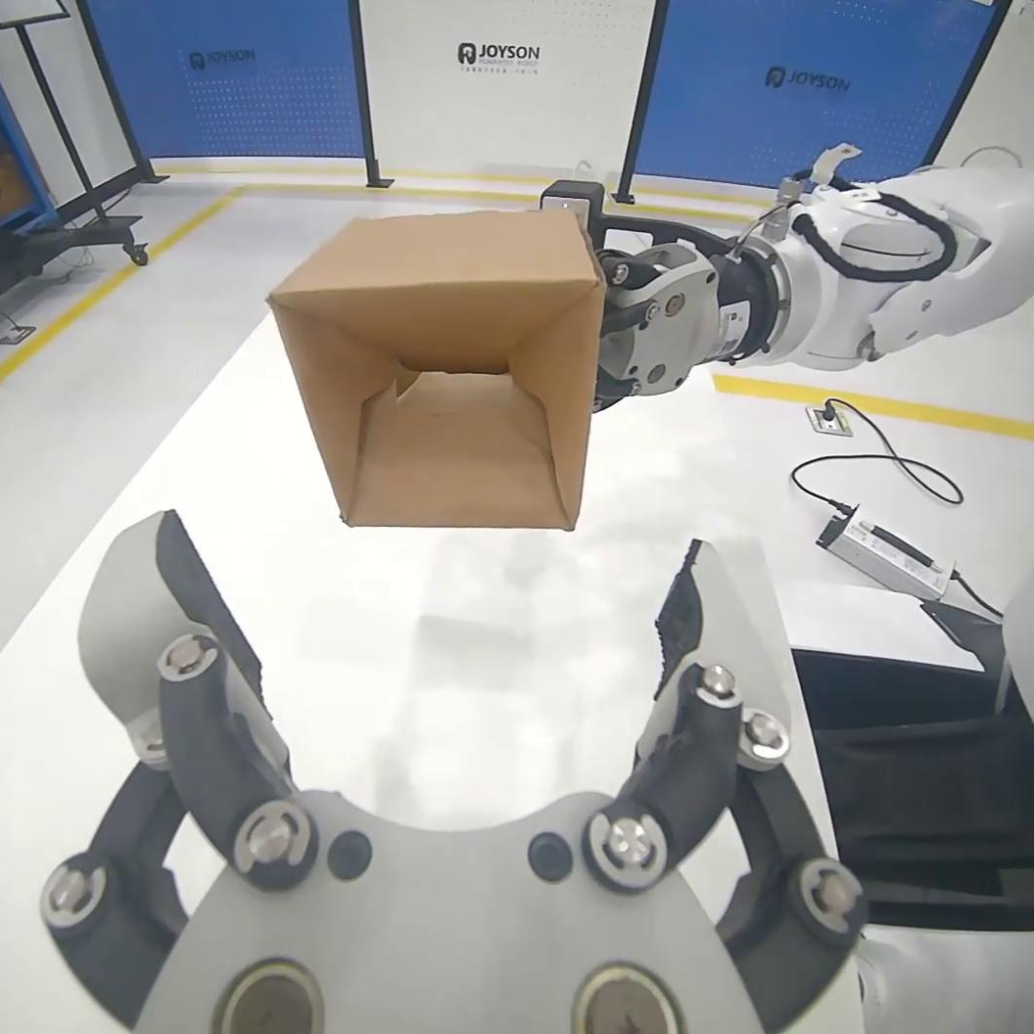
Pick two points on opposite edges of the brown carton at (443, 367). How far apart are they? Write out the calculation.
Real span ≈ 7.9 cm
Endpoints: (291, 365), (594, 370)
Span in pixels = √((594 − 291)² + (370 − 365)²) = 303 px
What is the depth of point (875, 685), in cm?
60.1
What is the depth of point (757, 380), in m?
1.56
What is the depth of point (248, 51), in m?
2.28
